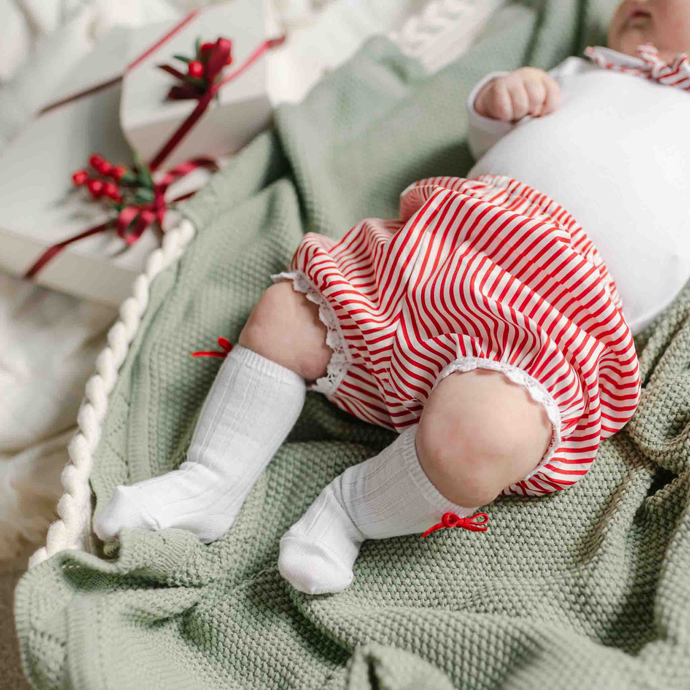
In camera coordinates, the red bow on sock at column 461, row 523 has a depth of 615 mm.
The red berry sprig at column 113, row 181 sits 796 mm from the camera.
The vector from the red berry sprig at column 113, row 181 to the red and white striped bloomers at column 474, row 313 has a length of 323 mm.
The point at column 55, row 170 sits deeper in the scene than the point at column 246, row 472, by 159 mm.
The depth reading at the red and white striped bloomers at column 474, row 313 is 618 mm.
